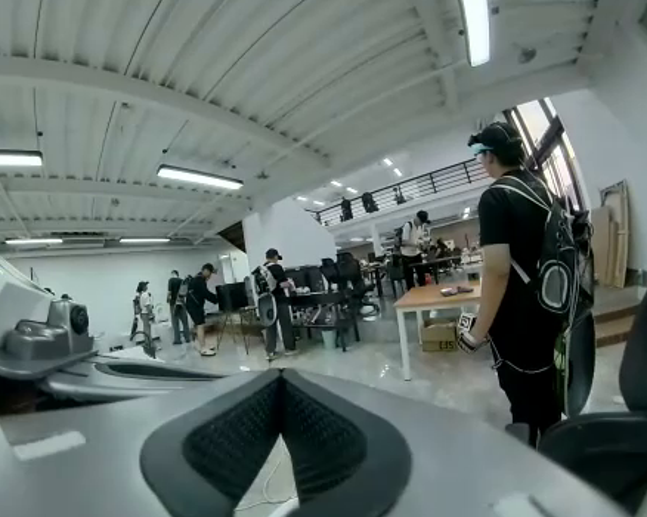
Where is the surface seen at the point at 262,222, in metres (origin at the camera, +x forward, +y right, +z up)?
(4.508, -1.275, 0.767)

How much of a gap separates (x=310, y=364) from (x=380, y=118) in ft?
11.060

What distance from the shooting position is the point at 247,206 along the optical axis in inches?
171.30

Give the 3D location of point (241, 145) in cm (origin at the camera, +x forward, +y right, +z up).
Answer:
(255.0, -101.6, 146.4)

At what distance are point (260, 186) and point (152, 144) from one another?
2.175 metres

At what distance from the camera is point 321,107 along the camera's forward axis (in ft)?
7.286

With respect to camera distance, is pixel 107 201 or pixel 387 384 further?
pixel 107 201

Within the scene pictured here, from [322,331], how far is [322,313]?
381 millimetres

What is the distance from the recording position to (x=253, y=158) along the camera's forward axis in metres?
2.933

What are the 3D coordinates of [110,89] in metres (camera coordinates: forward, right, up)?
(0.936, -1.501, 1.274)

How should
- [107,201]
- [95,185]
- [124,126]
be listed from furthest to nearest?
[107,201] → [95,185] → [124,126]

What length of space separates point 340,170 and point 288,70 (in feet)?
6.537

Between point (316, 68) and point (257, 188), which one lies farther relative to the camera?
point (257, 188)

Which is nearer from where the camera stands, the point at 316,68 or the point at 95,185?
the point at 316,68

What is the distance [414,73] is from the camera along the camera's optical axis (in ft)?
6.162

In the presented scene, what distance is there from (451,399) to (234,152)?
3.589 metres

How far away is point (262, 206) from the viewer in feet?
14.082

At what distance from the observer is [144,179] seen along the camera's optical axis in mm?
2537

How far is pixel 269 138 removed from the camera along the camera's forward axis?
2367 millimetres

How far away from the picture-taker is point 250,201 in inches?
174.02

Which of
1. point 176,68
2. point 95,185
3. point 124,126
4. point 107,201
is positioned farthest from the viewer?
point 107,201

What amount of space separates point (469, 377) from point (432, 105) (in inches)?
122.66

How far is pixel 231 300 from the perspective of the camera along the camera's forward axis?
12.363 ft
